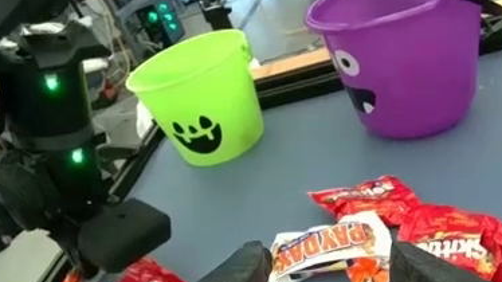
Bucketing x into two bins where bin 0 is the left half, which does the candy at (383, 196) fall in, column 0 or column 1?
column 1
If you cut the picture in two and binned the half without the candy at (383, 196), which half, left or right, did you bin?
left
